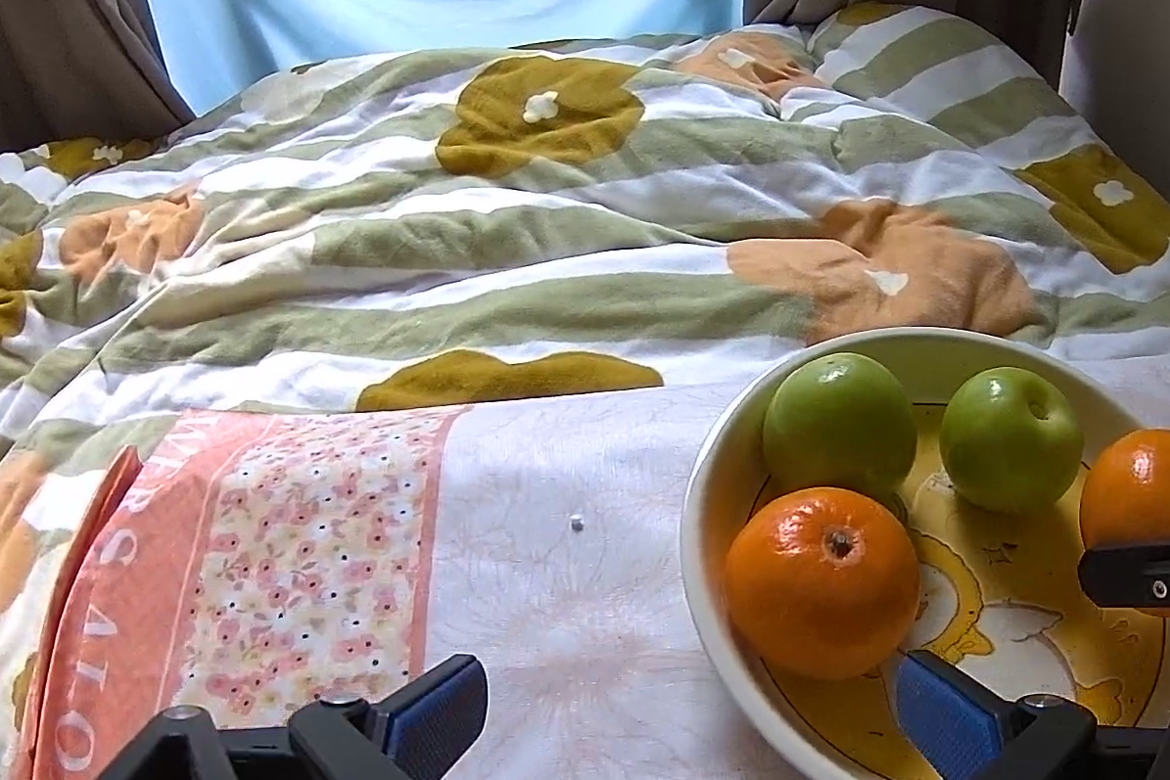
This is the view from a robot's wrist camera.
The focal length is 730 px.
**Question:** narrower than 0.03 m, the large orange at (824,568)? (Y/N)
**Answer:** N

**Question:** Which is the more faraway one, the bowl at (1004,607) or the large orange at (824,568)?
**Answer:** bowl

